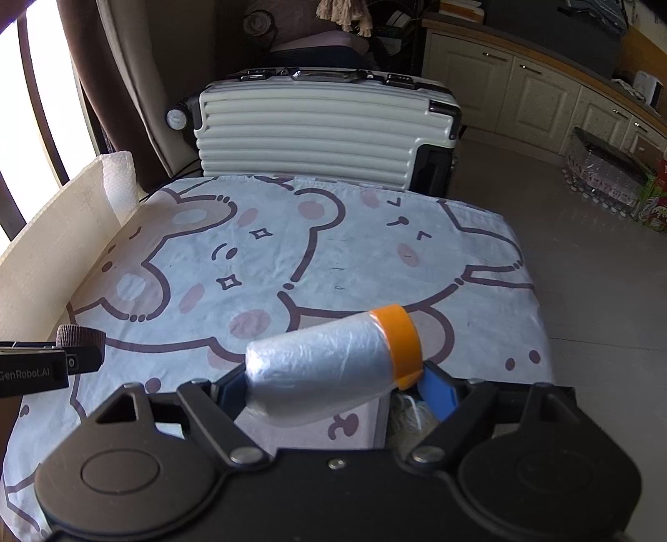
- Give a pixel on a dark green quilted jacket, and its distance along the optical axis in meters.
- no dark green quilted jacket in this image
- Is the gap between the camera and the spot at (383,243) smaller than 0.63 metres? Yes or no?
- yes
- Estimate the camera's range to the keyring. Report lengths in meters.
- not in view
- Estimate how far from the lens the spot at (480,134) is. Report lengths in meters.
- 1.158 metres
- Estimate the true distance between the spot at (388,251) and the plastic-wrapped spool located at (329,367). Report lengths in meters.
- 0.345 metres
